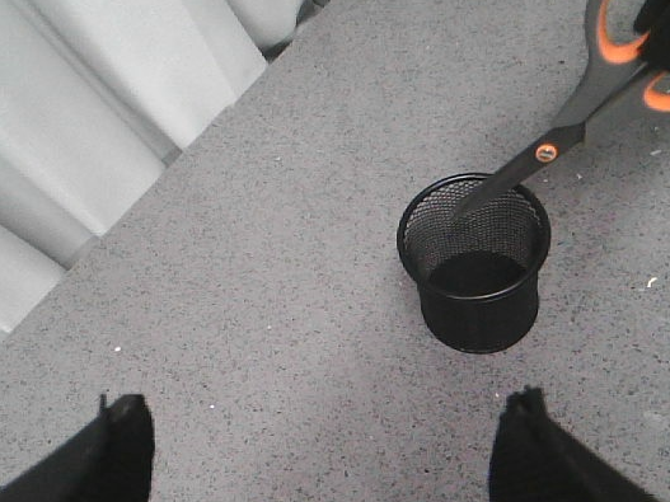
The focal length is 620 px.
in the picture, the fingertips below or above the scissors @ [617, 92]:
Below
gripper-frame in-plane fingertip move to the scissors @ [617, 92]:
Right: 14.0 centimetres, up: 4.4 centimetres
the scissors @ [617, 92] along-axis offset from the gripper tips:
20.6 centimetres
